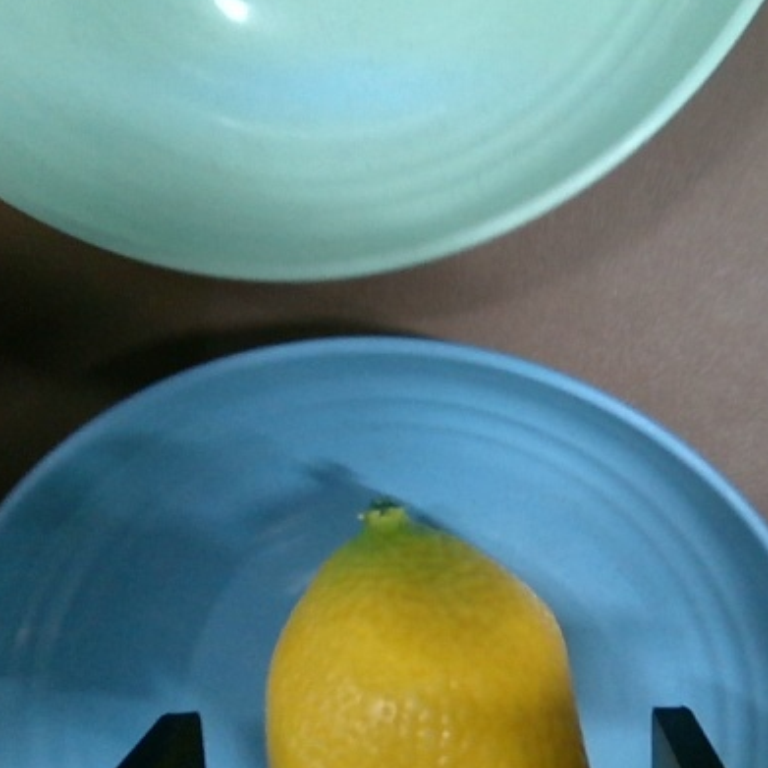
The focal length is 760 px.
Input: Locate a yellow lemon with one point. Write 'N/A' for anything that's not in the picture.
Output: column 433, row 725
Input: How far would the fingers have to move in a straight line to touch the blue plate @ column 103, row 596 in cm? Roughly is fine. Number only. Write 'N/A' for anything that's not in the picture.
Output: 7
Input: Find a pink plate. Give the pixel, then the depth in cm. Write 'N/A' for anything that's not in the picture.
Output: N/A
